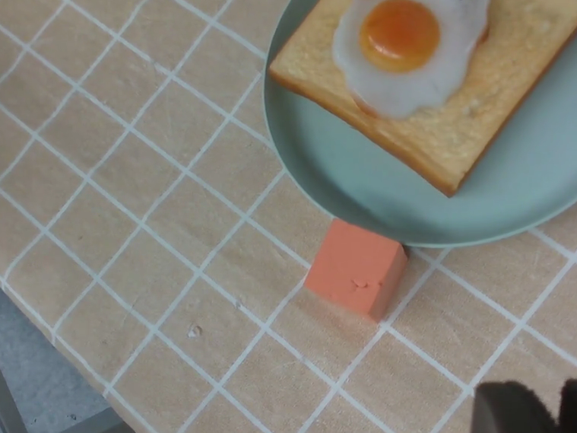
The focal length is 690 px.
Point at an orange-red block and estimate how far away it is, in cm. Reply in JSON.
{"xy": [362, 260], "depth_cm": 31.8}
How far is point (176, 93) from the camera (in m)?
0.406
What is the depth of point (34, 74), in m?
0.438
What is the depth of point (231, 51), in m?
0.402
